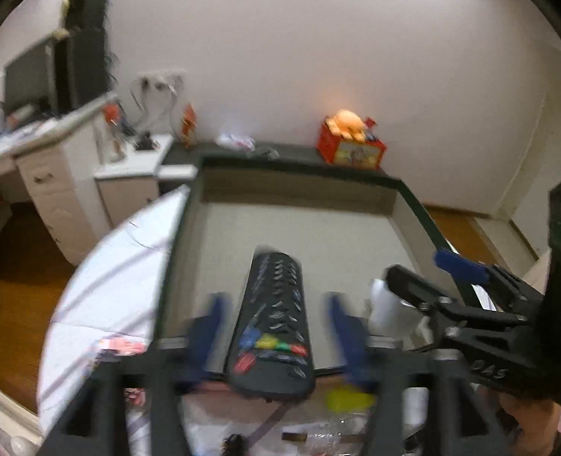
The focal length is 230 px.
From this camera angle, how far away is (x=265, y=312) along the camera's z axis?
0.371 ft

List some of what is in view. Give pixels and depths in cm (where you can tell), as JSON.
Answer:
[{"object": "large grey tray", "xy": [212, 231], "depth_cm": 23.5}, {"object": "black remote control", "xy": [274, 325]}]

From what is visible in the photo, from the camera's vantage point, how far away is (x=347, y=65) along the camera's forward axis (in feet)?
3.101

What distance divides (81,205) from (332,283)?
0.923 m

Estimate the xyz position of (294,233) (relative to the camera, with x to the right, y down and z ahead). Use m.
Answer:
(0.016, 0.006, 0.253)

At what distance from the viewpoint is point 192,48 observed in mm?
765

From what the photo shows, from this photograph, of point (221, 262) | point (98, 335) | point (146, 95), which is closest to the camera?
point (98, 335)

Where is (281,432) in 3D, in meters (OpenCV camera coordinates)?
(0.002, 0.136, 0.110)

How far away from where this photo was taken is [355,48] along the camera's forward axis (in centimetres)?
87.4

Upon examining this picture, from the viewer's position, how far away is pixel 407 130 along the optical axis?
1.258 meters

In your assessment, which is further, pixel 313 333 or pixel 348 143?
pixel 348 143

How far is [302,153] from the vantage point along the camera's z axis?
1154mm

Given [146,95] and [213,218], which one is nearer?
[213,218]

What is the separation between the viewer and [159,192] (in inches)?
34.01

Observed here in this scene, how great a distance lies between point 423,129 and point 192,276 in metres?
1.666

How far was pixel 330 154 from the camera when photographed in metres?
1.107

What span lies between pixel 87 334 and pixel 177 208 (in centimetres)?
17.2

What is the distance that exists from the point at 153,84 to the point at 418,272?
48.14 inches
